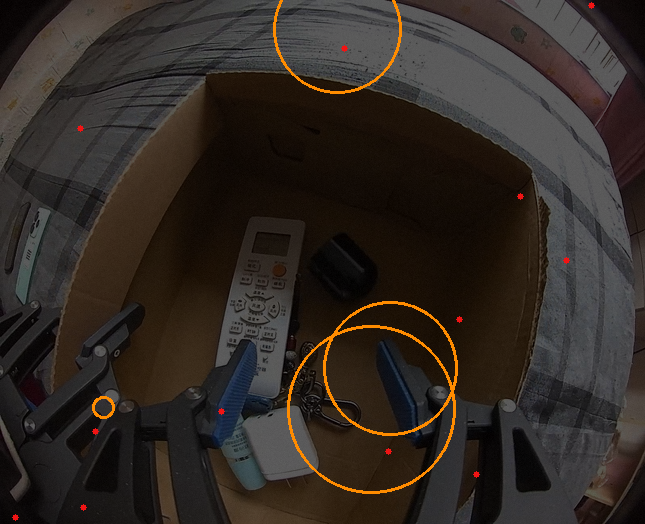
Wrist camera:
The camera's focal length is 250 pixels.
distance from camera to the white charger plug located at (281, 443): 13.8 cm
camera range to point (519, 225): 10.1 cm
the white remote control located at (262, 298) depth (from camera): 16.8 cm
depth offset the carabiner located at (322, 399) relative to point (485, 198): 3.5 cm
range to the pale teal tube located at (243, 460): 13.6 cm
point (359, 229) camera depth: 19.6 cm
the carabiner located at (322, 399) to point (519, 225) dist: 17.0 cm
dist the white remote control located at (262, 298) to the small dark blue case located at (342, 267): 5.9 cm
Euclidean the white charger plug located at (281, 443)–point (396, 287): 14.2 cm
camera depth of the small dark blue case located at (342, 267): 16.4 cm
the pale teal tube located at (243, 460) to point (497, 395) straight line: 16.3 cm
